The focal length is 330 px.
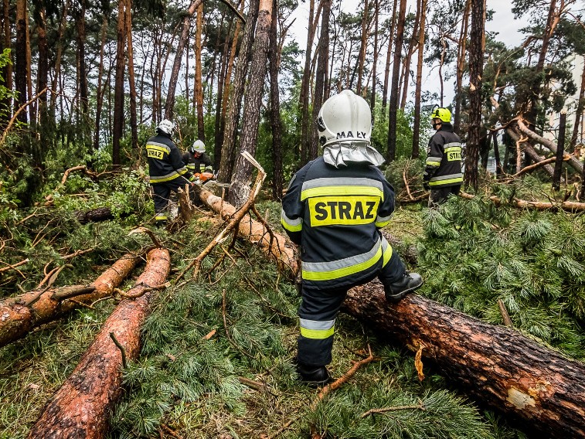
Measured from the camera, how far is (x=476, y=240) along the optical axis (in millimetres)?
3320

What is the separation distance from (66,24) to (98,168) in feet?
42.5

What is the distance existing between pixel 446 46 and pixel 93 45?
76.6 ft

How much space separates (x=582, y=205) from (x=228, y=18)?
19028 millimetres

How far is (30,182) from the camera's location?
444cm

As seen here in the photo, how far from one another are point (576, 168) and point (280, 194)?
904 cm

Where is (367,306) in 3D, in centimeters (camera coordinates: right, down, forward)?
(63, 73, 273)

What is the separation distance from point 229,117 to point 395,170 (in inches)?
171

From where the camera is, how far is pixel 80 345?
2.48 metres

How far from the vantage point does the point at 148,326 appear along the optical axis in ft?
8.08

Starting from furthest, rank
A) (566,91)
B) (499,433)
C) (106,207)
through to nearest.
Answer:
(566,91), (106,207), (499,433)

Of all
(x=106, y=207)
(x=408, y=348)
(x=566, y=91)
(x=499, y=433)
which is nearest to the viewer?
(x=499, y=433)

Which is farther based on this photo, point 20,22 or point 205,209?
point 20,22

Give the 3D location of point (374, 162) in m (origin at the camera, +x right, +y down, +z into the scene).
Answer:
(0.54, -0.38, 2.16)

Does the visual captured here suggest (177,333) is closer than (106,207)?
Yes

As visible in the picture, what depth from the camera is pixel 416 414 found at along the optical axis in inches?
72.0

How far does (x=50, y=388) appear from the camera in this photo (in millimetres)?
2162

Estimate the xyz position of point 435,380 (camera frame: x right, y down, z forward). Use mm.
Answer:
(996, 1123, 2280)

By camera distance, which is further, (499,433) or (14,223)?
(14,223)

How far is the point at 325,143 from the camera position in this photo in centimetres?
224

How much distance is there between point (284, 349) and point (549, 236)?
7.99 feet

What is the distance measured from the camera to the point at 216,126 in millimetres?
14619

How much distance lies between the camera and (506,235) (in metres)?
3.13
